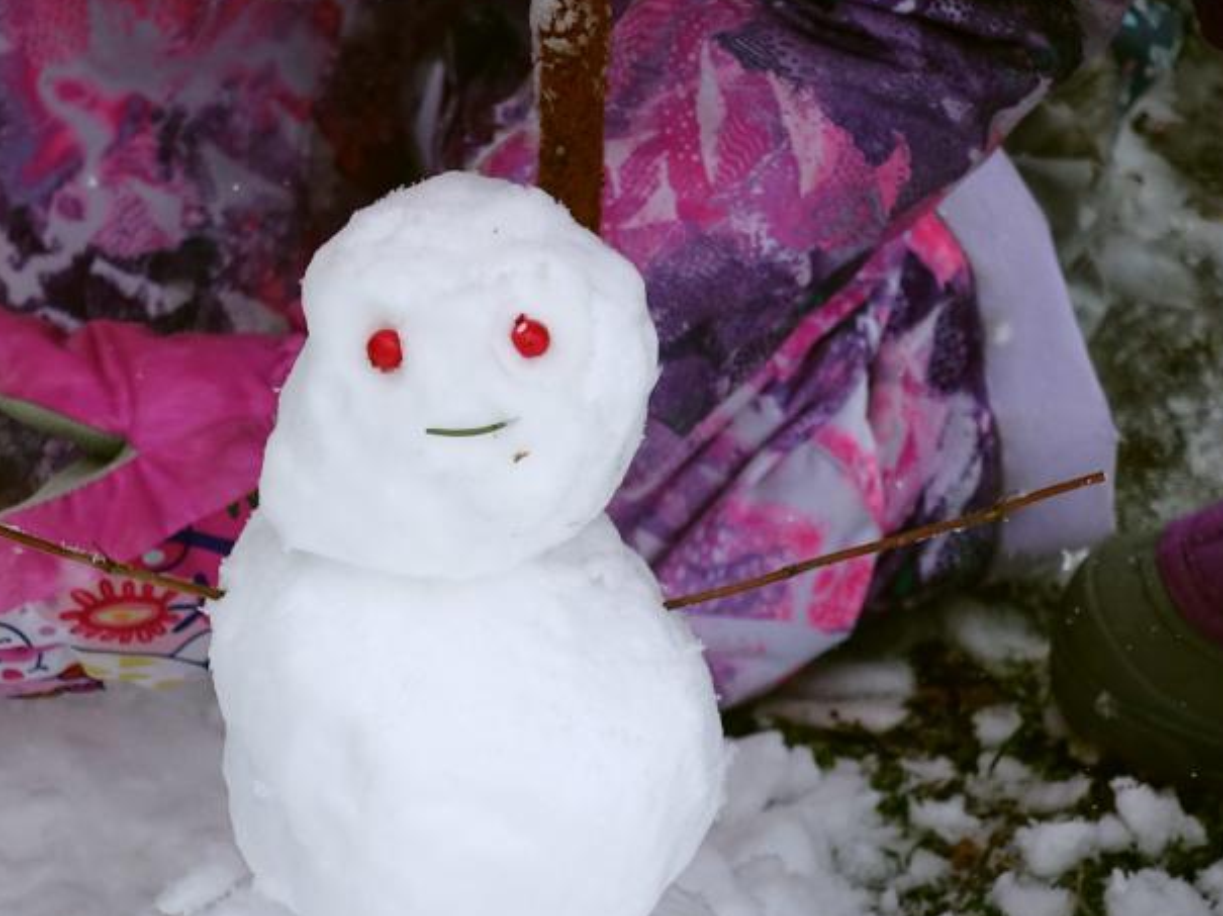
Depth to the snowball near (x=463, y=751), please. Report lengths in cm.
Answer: 83.0
